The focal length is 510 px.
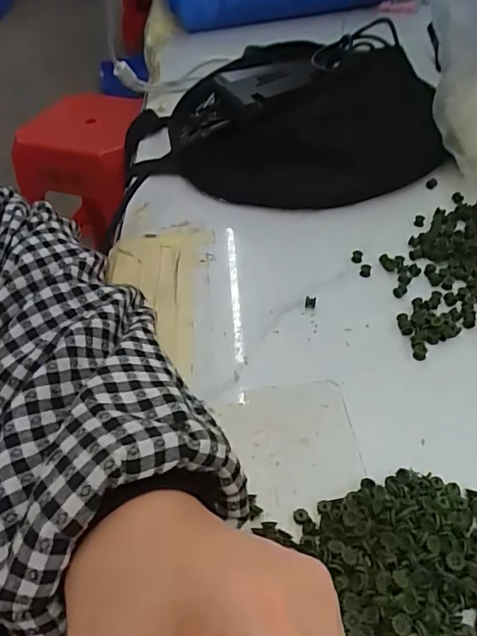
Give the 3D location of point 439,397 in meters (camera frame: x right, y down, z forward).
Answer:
(0.112, 0.044, 0.282)

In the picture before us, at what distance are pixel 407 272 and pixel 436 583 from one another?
20.3cm

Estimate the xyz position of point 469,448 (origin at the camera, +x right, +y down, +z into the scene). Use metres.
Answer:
(0.119, 0.067, 0.261)

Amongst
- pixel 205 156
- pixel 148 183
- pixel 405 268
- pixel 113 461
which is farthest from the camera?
pixel 148 183

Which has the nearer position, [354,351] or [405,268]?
[354,351]

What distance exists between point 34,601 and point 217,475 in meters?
0.072

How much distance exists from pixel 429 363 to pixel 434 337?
0.061ft

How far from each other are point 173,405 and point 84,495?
4.9cm

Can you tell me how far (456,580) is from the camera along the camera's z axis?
208 millimetres

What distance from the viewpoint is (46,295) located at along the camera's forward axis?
244 mm

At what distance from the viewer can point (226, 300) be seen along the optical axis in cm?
33.8

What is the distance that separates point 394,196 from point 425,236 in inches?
2.26

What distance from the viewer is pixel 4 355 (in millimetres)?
229

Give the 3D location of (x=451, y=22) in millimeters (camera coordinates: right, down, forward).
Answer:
(151, -210, 361)

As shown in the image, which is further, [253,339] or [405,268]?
[405,268]

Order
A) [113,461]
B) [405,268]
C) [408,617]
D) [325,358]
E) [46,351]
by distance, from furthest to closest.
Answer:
1. [405,268]
2. [325,358]
3. [46,351]
4. [408,617]
5. [113,461]

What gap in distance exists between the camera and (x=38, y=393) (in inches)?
7.76

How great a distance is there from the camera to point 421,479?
245mm

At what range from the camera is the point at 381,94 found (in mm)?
398

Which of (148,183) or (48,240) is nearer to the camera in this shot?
(48,240)

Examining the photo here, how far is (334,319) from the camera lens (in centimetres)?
32.9

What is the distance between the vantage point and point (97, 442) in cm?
16.6
